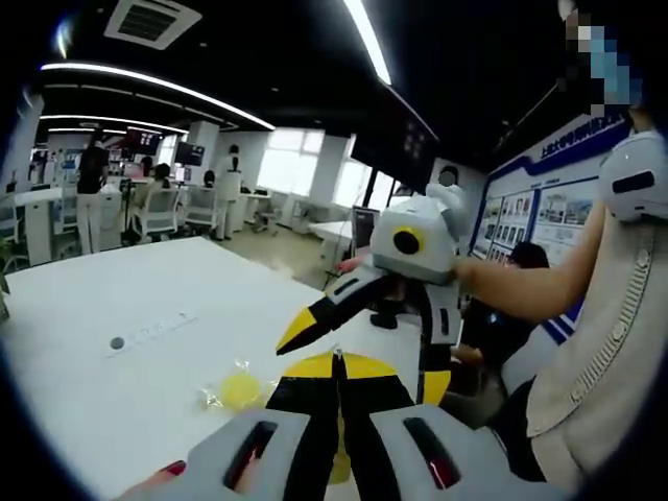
(1) Taking depth into account, what's the distance between the spot at pixel [228, 204] and the spot at pixel [348, 146]? Answer in meters. A rough figure will do.
Solution: 3.1 m
(2) Taking depth into account, what's the distance between the spot at pixel [257, 371] and the spot at pixel [346, 204]? Answer in meters. A rough figure will do.
Solution: 4.8 m
(3) Taking depth into account, what's the distance between the spot at pixel [284, 148] and the spot at pixel [302, 127]? Answer in meters. A rough figure will do.
Solution: 0.7 m
(4) Okay, the spot at pixel [228, 204] versus the spot at pixel [257, 371]: which one's closer to the camera?
Solution: The spot at pixel [257, 371]
(5) Please report the distance between the lens and the spot at pixel [302, 127]. Answer in meters. A rough figure will do.
Solution: 5.1 m
(6) Estimate the distance between the camera and the spot at pixel [284, 148]. Answer in meters. A rough figure will do.
Solution: 5.3 m
(7) What depth would a depth sensor at the camera report for the spot at pixel [348, 146]? Answer in meters. A rough figure will do.
Solution: 4.8 m
